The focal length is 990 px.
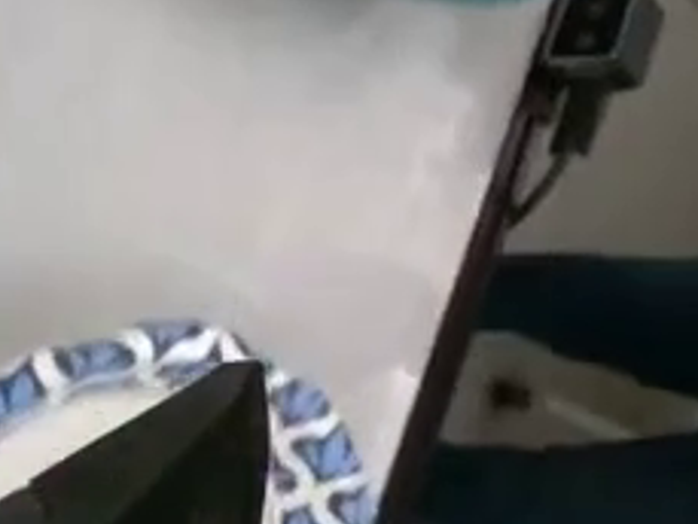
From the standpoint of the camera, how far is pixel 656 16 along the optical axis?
470 mm

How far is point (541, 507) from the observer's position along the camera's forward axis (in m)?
0.921

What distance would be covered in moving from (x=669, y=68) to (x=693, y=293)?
129.6 centimetres

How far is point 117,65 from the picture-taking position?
1.167 feet

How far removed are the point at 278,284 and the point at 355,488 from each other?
0.092m

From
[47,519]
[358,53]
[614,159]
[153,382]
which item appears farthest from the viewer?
[614,159]

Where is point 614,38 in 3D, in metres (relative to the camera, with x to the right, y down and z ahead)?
(0.128, -0.108, 0.465)

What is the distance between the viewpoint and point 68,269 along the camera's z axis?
0.346 metres

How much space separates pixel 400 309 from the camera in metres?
0.446

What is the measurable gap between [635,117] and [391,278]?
1.673 metres

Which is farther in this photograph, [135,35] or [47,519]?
[135,35]

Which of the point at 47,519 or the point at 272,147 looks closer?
the point at 47,519

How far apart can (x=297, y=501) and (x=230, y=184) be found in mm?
123

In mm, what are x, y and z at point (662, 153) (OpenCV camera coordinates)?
(673, -231, 2065)

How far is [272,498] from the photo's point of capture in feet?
1.175

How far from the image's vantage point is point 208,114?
1.250 feet

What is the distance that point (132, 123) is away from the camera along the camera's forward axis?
0.359 m

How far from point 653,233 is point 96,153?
185.3 cm

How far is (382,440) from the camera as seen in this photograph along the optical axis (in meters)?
0.447

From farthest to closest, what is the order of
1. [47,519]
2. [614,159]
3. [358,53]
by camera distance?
1. [614,159]
2. [358,53]
3. [47,519]

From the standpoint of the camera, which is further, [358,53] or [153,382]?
[358,53]

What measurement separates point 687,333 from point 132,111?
0.686 m

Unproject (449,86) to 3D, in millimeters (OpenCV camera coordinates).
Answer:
(48, -83, 464)
